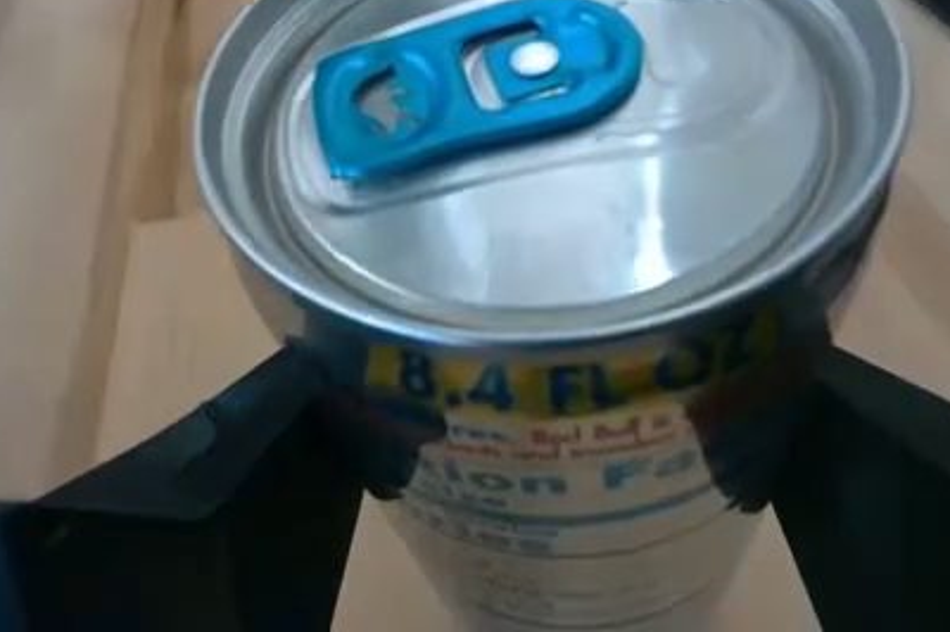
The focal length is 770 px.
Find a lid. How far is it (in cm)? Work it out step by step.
Location: (573, 229)
Edges: (201, 123), (906, 95)
Size in pixels = sqrt((906 - 201)**2 + (123 - 95)**2) = 706 px
True size ~ 6.9 cm
Distance from the camera = focal length * true size / size in pixels = 770 * 6.9 / 706 = 7.5 cm
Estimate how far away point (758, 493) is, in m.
0.090
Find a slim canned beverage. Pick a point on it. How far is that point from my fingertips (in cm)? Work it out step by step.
Where the fingertips would meet: pixel (560, 346), depth ~ 11.0 cm
Slim canned beverage: pixel (554, 110), depth ~ 7.6 cm
Ahead = object depth - fingertip depth = 7.6 - 11.0 = -3.4 cm
Right of the fingertips ~ -0.4 cm
Down from the fingertips ~ -2.9 cm
Distance = sqrt(ahead**2 + right**2 + down**2) = sqrt((-3.4)**2 + (-0.4)**2 + (-2.9)**2) = 4.5 cm
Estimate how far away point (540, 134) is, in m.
0.076
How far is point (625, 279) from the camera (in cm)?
6.7
